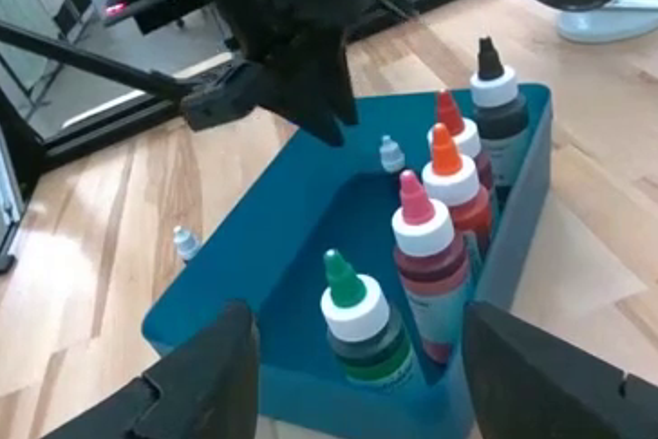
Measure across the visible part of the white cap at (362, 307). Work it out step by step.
Real size ~ 2.5 cm
Edge pixels: (328, 323), (383, 298)
Size in the image = sqrt((383 - 328)**2 + (323 - 298)**2) = 60 px
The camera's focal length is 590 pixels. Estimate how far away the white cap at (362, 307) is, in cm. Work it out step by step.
Distance = focal length * real size / size in the image = 590 * 2.5 / 60 = 24.6 cm
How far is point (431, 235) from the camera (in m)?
0.272
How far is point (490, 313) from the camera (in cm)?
9.8
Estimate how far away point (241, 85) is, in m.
0.340
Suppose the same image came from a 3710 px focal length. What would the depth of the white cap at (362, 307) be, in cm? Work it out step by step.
Distance = focal length * real size / size in the image = 3710 * 2.5 / 60 = 154.6 cm
